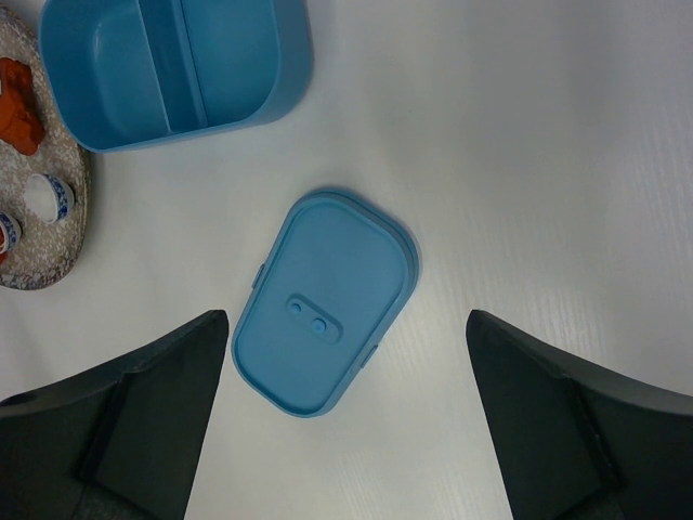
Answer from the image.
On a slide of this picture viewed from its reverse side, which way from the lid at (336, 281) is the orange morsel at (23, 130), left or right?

Right.

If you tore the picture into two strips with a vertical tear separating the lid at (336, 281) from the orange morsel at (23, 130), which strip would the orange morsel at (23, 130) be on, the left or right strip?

Left.

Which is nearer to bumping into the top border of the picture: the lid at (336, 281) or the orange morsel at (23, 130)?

The orange morsel.

